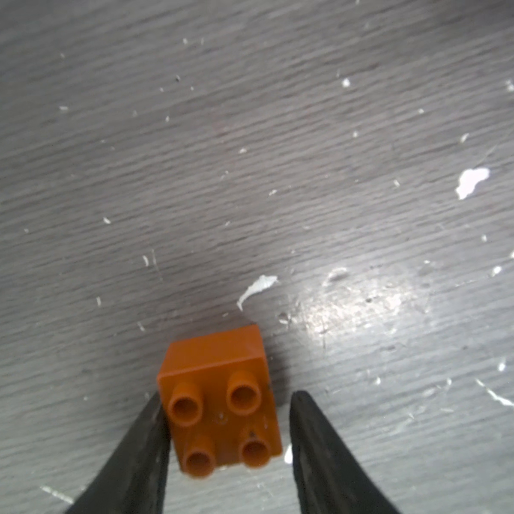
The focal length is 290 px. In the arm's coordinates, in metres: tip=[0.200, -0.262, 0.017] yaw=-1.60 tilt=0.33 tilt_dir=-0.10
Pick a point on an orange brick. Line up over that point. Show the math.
Orange brick: pixel (214, 351)
Where the gripper would land: (225, 409)
Gap right in the picture ≈ -0.004 m
Gap up in the picture ≈ 0.023 m
Picture right, in the arm's axes = (cos(yaw), sin(yaw)) = (cos(-1.60), sin(-1.60)) = (-0.029, -1.000)
Picture up, in the arm's axes = (-sin(yaw), cos(yaw)) = (1.000, -0.029)
Move = gap right · picture right + gap up · picture up = -0.004 · (-0.029, -1.000) + 0.023 · (1.000, -0.029) = (0.023, 0.003) m
New position = tip + move = (0.200, -0.262) + (0.023, 0.003) = (0.223, -0.259) m
Length of the move = √(0.023² + 0.003²) = 0.023 m
Lined up to begin with (within 0.02 m)? 0.023 ≥ 0.02, so no
